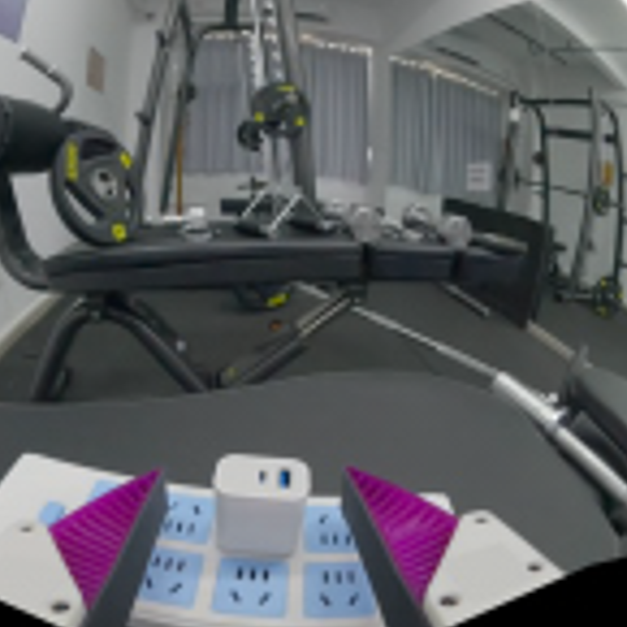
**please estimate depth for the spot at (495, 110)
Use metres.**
4.6 meters

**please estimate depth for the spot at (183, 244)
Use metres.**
0.7 meters

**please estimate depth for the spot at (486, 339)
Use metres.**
2.0 meters

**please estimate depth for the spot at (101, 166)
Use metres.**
0.6 meters

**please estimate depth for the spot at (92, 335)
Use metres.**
1.6 meters

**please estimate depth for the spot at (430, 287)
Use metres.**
2.9 meters

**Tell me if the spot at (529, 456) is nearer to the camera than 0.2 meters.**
No

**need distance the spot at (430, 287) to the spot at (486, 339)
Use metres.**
0.9 meters

